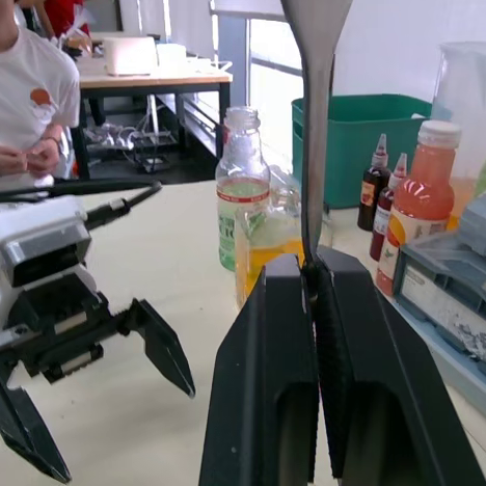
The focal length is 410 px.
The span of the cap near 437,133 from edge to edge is 1.5 inches.
